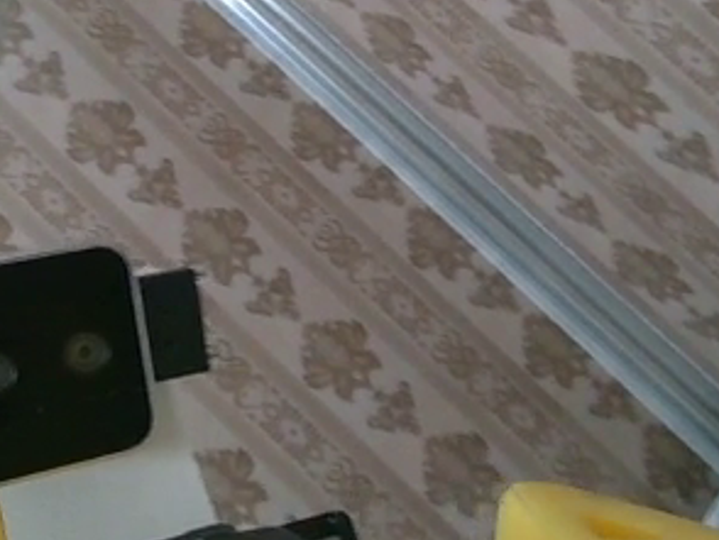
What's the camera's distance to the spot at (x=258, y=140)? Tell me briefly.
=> Approximately 32.5 in.
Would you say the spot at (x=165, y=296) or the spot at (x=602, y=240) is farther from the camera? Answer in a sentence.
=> The spot at (x=602, y=240) is the more distant one.
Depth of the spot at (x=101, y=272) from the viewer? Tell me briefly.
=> 7.3 in from the camera.
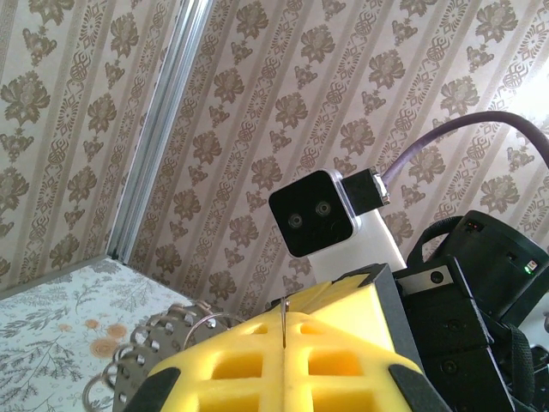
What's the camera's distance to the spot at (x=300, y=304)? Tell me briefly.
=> Approximately 4.9 in.
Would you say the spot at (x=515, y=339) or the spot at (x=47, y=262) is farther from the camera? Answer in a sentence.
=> The spot at (x=47, y=262) is the more distant one.
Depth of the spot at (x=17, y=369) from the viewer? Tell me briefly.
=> 15.7 in from the camera.
